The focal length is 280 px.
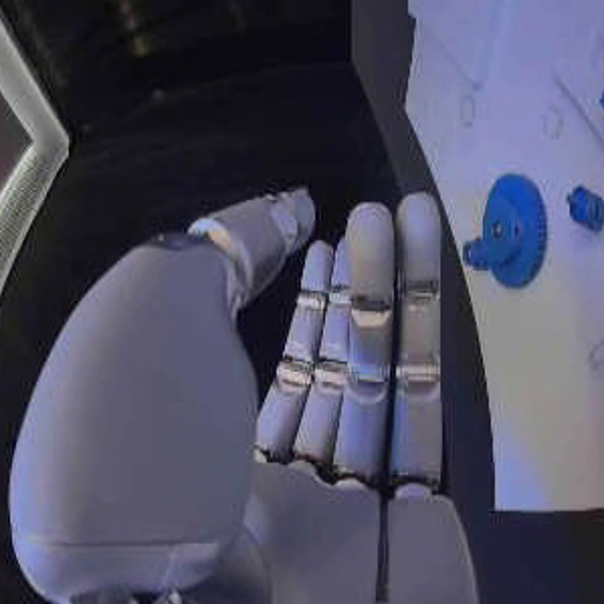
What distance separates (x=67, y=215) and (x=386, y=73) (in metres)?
1.249

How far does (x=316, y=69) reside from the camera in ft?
3.014

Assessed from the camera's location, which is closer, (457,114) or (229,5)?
(457,114)

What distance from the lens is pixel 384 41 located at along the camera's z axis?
1.151 feet

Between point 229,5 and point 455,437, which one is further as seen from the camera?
point 229,5

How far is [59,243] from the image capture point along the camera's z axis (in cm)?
83.9

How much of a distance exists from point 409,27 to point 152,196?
0.851 metres

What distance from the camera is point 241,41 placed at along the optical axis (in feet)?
2.767

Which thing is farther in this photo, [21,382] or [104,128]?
[104,128]

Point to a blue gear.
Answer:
[510, 227]

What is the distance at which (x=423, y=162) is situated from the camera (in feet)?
1.035

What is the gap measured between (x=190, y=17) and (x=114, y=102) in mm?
544

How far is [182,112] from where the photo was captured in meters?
0.949

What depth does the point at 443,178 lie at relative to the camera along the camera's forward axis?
273 millimetres

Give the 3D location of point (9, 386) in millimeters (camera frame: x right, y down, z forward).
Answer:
(-1145, 286, 664)

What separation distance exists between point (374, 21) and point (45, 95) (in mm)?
1478

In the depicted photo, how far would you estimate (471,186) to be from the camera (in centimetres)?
22.3

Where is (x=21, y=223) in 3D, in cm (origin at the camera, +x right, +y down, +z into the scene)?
(-137.9, -33.6, 88.1)
